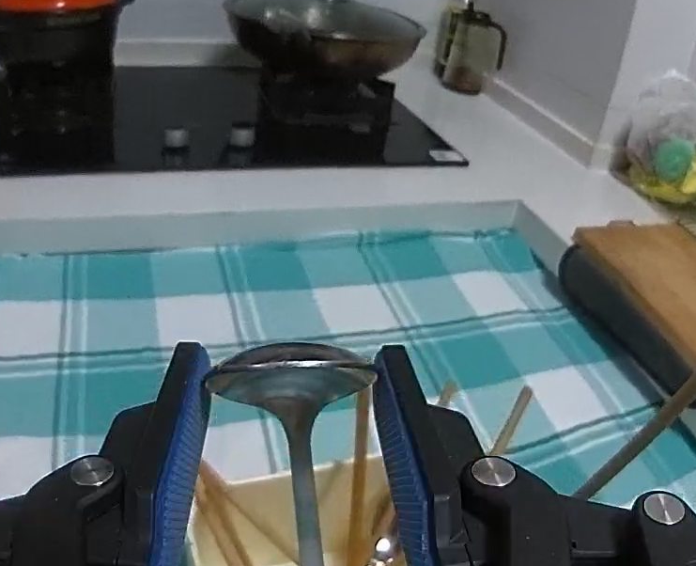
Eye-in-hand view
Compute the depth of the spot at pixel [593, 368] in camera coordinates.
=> It's 0.603 m away.
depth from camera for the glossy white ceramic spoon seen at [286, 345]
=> I can't tell, because I don't see any glossy white ceramic spoon.
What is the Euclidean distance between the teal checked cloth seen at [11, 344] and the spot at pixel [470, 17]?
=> About 1.013 m, straight-line.
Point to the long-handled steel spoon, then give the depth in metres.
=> [293, 382], 0.106 m
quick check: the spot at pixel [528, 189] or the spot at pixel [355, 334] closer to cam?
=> The spot at pixel [355, 334] is nearer the lens.
